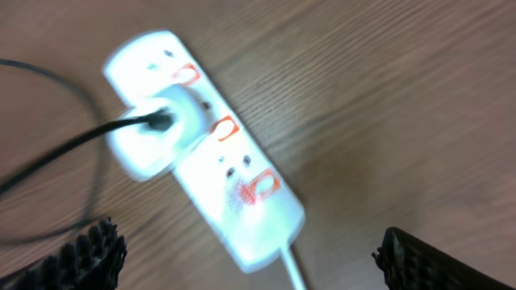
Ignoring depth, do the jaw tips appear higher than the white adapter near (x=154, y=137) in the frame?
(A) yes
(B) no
B
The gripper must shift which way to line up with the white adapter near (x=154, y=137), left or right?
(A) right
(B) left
B
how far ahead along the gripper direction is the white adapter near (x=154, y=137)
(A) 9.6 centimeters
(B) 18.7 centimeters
A
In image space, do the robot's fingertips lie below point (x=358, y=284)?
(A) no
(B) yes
A
